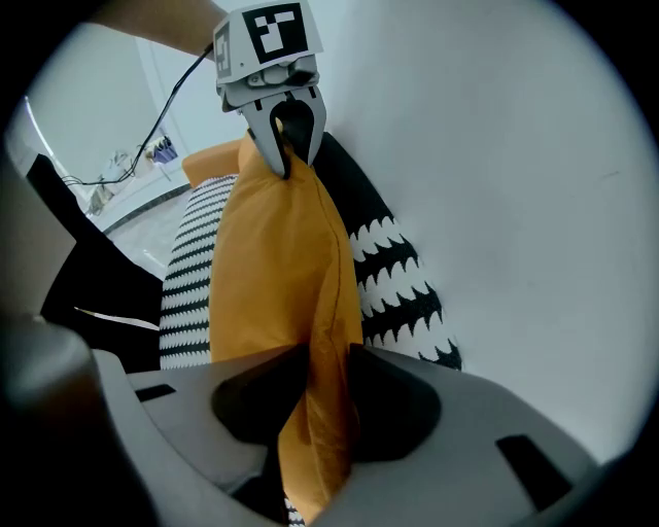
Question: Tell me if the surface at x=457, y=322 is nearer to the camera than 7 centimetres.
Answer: no

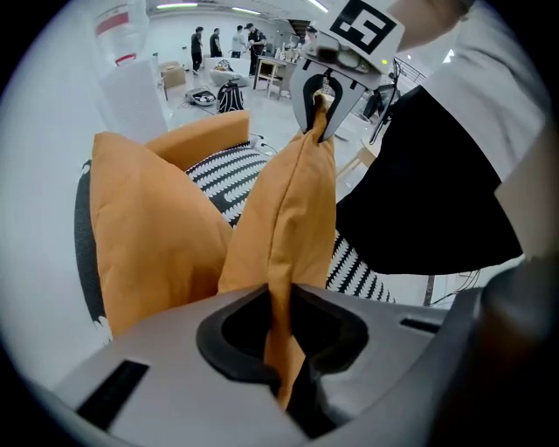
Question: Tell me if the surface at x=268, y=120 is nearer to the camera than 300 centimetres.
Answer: yes

